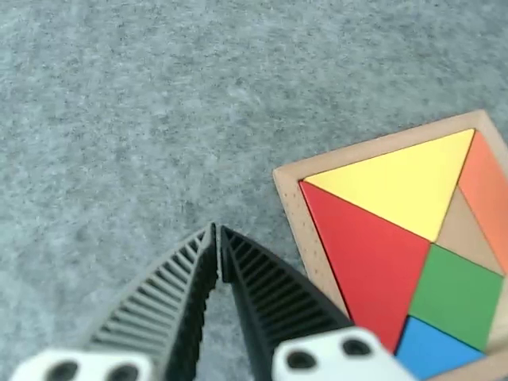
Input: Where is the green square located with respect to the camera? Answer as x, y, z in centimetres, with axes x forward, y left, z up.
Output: (16.4, -9.5, -5.0)
